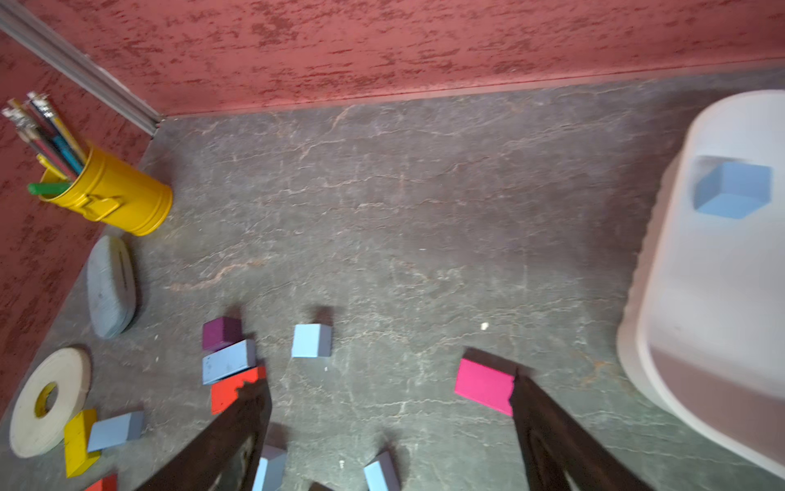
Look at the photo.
Q: When the pale blue block at column 235, row 359 is moved to the long blue block at column 115, row 430, does it go right or left in the photo?
A: left
Q: In terms of the image's left and right, which way does the pale blue cube at column 312, row 343 go to reach the long blue block at column 115, row 430?
A: left
Q: relative to the pale blue block at column 235, row 359, is the white tub at column 701, row 329 left or right in the picture?
A: right
